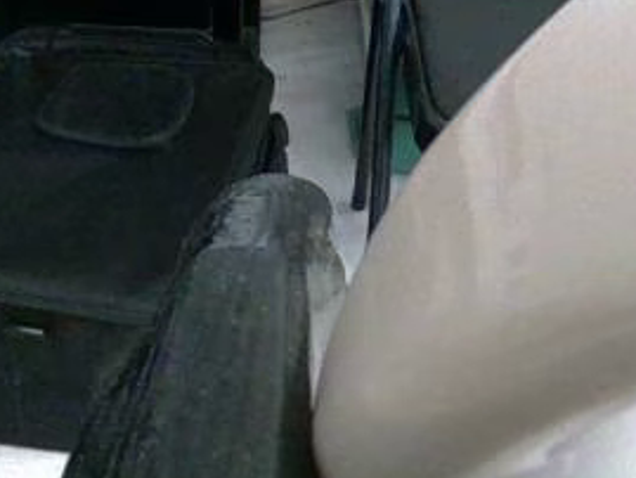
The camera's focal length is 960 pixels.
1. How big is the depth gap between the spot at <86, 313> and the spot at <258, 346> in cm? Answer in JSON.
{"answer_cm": 75.6}
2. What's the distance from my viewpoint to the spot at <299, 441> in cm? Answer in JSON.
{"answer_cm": 6.3}
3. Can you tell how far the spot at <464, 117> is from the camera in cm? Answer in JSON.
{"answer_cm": 6.6}
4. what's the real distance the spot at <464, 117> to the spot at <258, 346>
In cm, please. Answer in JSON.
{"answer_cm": 2.1}
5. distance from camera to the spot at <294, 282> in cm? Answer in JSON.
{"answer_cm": 7.2}
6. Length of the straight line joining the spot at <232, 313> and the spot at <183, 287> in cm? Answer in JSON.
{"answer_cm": 0.6}
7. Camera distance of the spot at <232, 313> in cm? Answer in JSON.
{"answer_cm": 6.8}
